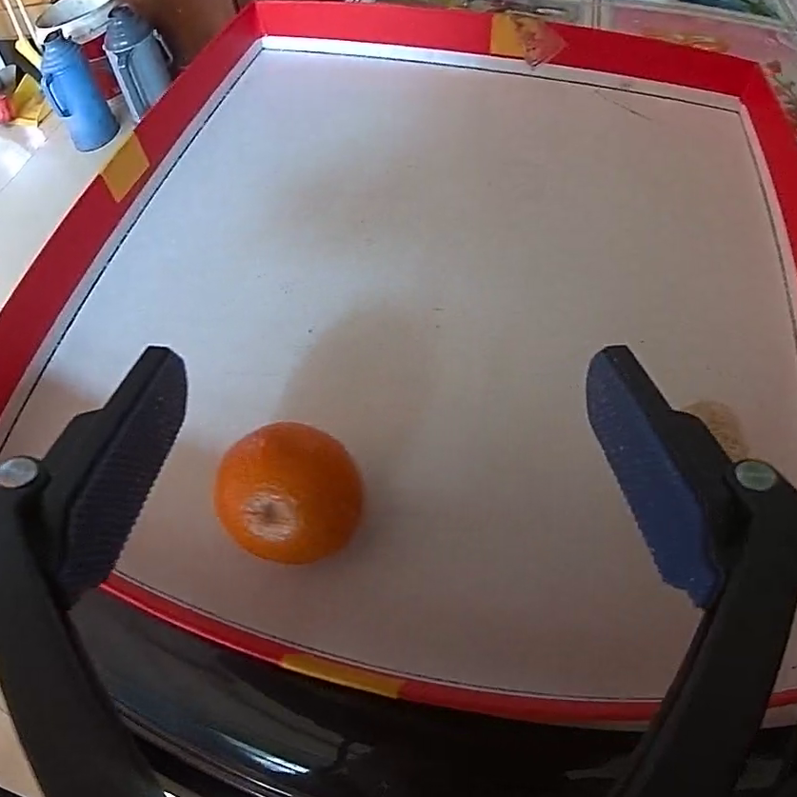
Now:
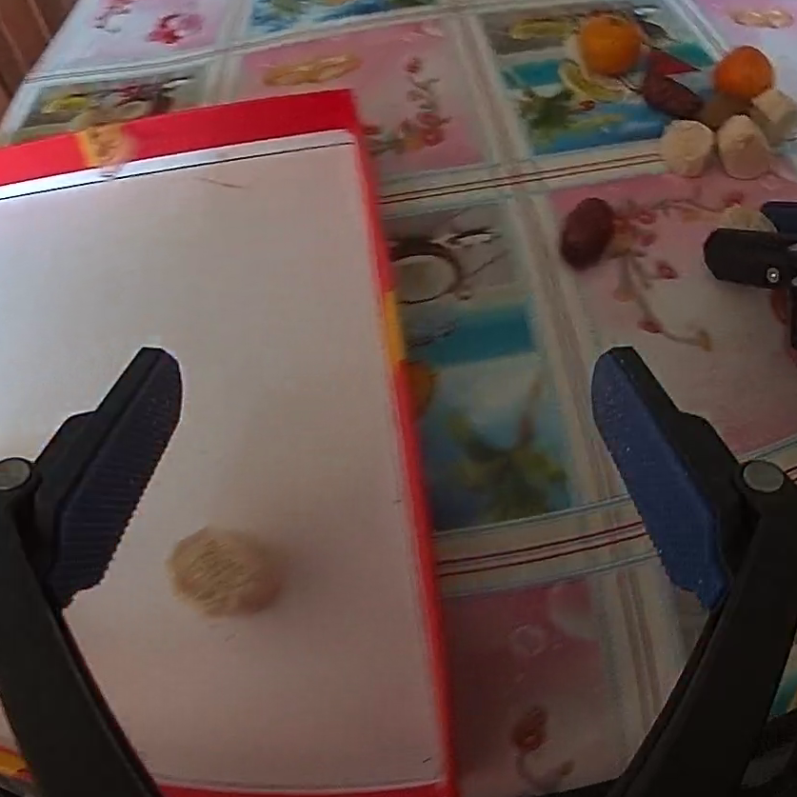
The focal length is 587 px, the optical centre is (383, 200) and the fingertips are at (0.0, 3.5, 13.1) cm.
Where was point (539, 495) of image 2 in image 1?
out of view
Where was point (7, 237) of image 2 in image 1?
[387, 93]
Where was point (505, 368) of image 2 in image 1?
out of view
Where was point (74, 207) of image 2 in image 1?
[472, 86]
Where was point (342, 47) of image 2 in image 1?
[709, 29]
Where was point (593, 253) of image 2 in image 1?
out of view
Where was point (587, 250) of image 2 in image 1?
out of view
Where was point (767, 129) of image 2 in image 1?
out of view
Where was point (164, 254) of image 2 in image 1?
[584, 155]
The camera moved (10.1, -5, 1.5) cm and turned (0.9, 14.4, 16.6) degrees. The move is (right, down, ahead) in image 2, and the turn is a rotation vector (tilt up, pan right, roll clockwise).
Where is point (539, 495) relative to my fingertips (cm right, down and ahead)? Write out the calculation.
Same point in image 1: out of view, so can't triangulate
Depth ≈ 14.8 cm
Right of the camera ≈ 4.4 cm
Down from the camera ≈ 8.4 cm
Offset = (right, down, depth) − fingertips = (4.4, 8.4, 14.8) − (0.0, 3.5, 13.1) = (4.4, 4.9, 1.7) cm
Would the fingertips close on that exact spot? no
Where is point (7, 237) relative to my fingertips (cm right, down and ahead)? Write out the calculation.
Same point in image 1: (387, 93)
Lens distortion: too large to triangulate
Depth ≈ 23.6 cm
Right of the camera ≈ -17.8 cm
Down from the camera ≈ 1.8 cm
Offset = (right, down, depth) − fingertips = (-17.8, 1.8, 23.6) − (0.0, 3.5, 13.1) = (-17.8, -1.7, 10.5) cm
Would the fingertips close on that exact spot? no
